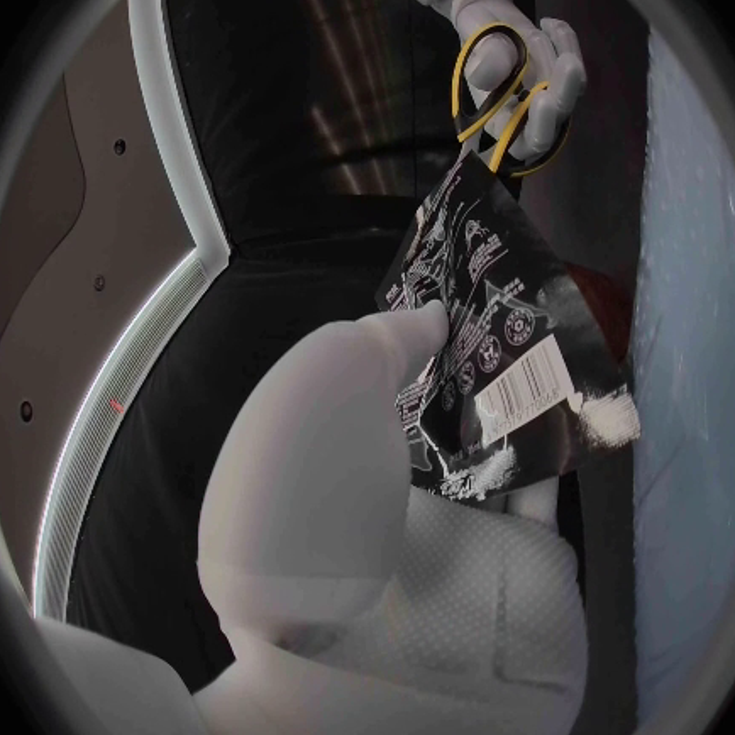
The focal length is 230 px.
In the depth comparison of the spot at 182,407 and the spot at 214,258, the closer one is the spot at 182,407.
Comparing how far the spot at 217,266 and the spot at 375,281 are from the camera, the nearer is the spot at 375,281.
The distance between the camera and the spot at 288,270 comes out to 43.5 inches.
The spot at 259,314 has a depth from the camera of 38.0 inches.
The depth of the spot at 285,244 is 45.5 inches.
